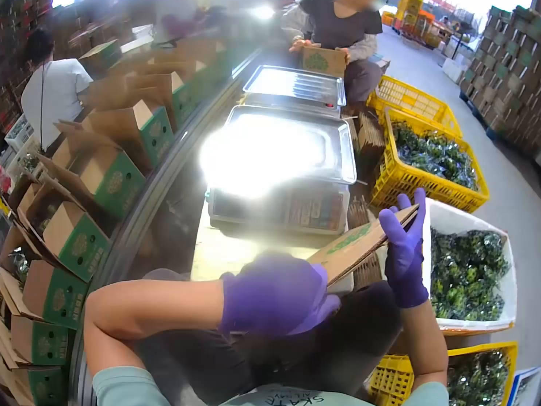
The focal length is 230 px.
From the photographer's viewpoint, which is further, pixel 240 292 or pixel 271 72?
pixel 271 72

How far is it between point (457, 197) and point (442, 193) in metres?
0.096

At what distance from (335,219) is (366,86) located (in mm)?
853

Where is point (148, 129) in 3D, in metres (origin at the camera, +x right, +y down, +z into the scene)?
(-0.300, -0.175, 0.468)

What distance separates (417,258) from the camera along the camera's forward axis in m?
0.248

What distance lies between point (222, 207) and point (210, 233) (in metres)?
0.066

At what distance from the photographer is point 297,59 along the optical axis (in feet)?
2.845

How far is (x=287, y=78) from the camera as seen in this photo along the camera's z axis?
28.40 inches

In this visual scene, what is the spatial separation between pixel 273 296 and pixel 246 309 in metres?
0.025

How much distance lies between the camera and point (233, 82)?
2.682 feet

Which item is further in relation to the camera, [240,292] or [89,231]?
[89,231]

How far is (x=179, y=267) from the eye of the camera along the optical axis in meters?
0.803

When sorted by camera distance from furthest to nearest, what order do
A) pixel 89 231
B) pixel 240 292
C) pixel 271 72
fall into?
pixel 271 72
pixel 89 231
pixel 240 292

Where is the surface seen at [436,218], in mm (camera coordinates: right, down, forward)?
(621, 58, 673)

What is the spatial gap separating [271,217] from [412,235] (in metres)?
0.308

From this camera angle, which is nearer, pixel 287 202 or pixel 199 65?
pixel 287 202

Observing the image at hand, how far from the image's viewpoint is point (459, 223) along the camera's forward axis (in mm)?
658

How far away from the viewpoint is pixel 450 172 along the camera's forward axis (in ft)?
2.727

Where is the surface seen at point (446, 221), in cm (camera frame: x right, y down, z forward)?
(67.3, 7.1, 66.8)

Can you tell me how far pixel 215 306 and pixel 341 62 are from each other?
1055mm

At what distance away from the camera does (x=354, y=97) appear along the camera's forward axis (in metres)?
1.028

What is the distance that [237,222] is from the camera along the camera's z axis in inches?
19.84

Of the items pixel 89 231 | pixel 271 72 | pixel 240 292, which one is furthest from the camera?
pixel 271 72
